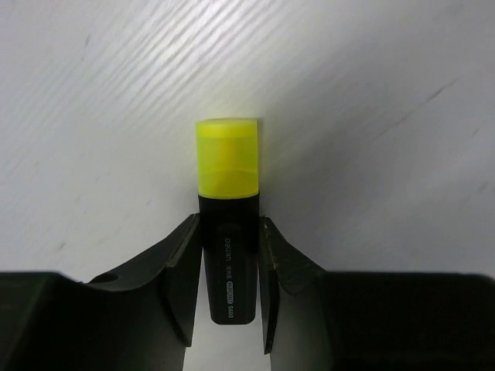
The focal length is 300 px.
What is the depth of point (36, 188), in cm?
15.4
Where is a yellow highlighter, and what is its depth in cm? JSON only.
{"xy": [227, 141], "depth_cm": 12.0}
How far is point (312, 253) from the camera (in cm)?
15.9
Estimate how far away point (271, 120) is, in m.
0.134
